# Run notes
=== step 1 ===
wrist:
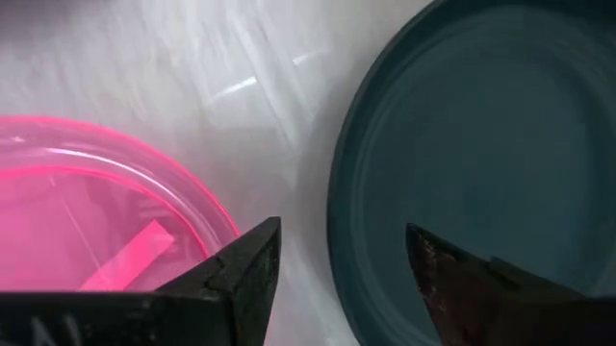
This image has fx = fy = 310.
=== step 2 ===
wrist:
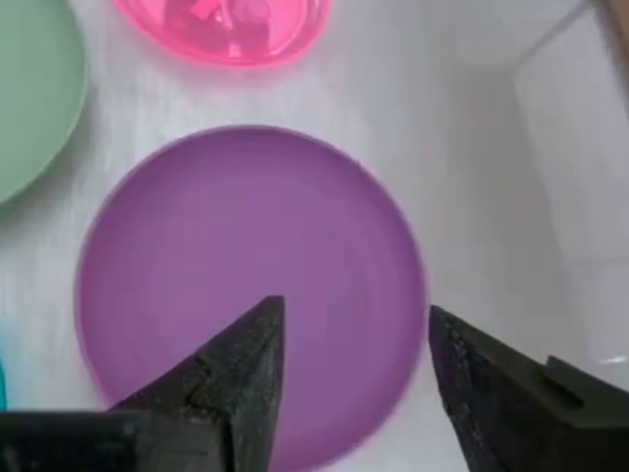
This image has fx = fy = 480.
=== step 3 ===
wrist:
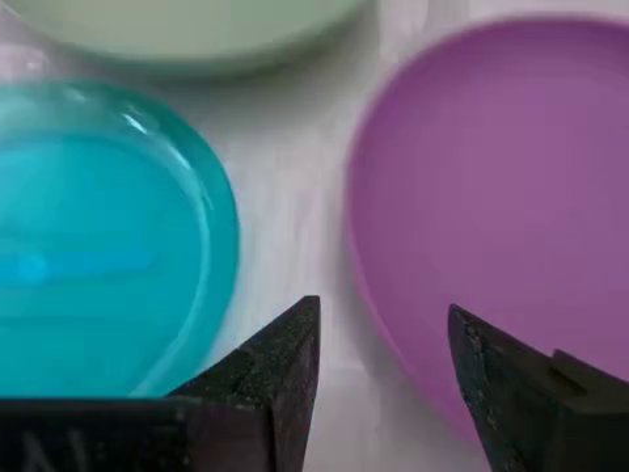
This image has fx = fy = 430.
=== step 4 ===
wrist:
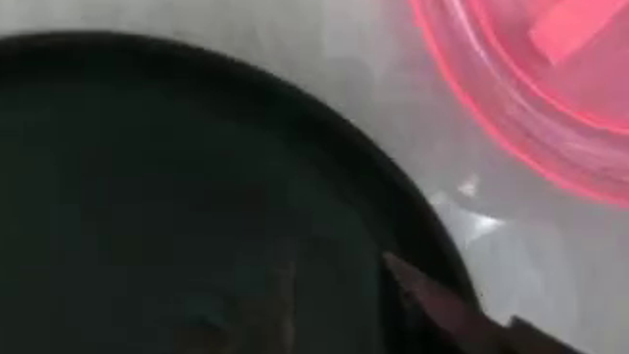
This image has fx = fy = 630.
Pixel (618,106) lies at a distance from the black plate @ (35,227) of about one hundred fifty-six millimetres.
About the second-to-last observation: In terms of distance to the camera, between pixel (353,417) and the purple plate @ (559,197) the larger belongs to the purple plate @ (559,197).
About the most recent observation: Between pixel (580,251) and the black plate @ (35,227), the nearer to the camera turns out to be the black plate @ (35,227).
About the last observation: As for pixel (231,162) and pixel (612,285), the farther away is pixel (612,285).
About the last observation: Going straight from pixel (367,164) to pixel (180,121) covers forty-eight millimetres.
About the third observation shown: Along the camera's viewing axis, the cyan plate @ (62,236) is one hundred sixty-six millimetres out.
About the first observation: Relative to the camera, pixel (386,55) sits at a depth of one hundred thirty-two millimetres.
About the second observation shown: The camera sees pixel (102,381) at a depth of two hundred twenty-five millimetres.
